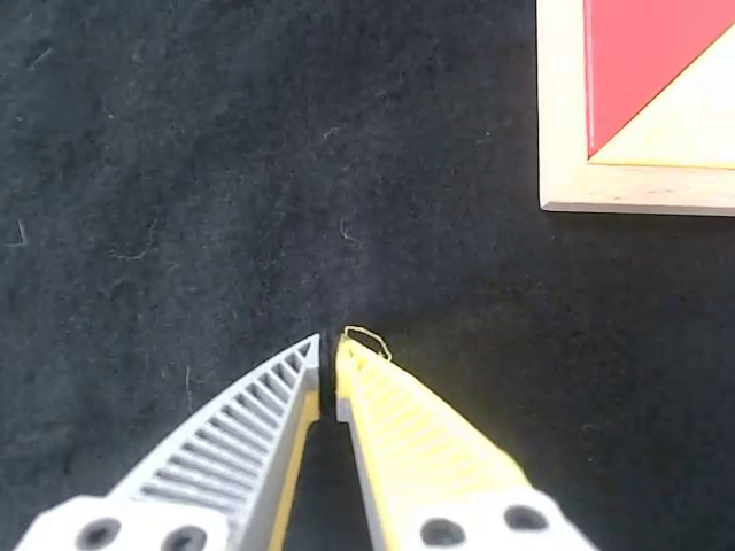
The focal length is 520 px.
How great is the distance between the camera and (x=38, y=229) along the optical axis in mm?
137

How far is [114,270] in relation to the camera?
5.35 inches

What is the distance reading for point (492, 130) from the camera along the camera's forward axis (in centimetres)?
13.9

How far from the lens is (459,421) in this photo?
3.75 inches

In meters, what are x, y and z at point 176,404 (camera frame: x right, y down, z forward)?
(-0.045, 0.034, 0.132)

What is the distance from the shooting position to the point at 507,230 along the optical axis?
13.6 cm

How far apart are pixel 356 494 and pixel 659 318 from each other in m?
0.089

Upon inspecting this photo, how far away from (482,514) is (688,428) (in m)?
0.088

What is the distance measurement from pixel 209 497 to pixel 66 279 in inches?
3.32

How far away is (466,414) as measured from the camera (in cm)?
13.2

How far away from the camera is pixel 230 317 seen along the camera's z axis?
13.4 centimetres

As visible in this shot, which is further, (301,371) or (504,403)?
(504,403)

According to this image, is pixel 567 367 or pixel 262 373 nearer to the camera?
pixel 262 373

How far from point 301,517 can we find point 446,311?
0.063 m

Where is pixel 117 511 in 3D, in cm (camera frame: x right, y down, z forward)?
(-3.3, 3.3, 7.2)

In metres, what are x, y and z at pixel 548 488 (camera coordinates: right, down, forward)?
(0.048, 0.054, 0.130)

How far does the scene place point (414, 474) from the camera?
0.083 metres

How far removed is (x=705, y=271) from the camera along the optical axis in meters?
0.135

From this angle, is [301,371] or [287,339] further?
[287,339]

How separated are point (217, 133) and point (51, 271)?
0.056m
